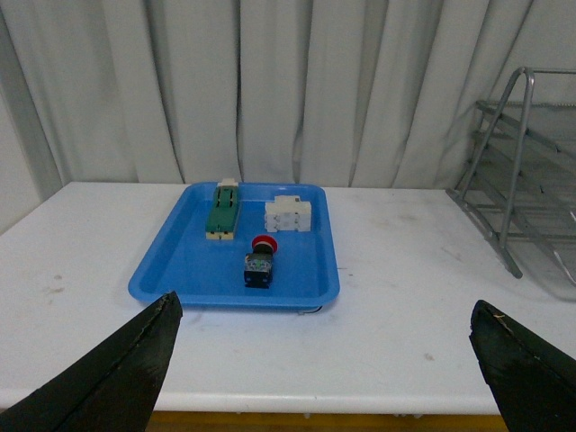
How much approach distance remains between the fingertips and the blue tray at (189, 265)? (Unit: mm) roughly 343 mm
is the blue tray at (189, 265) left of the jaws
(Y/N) Y
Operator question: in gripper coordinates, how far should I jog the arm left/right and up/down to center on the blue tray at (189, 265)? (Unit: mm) left 151 mm and down 246 mm
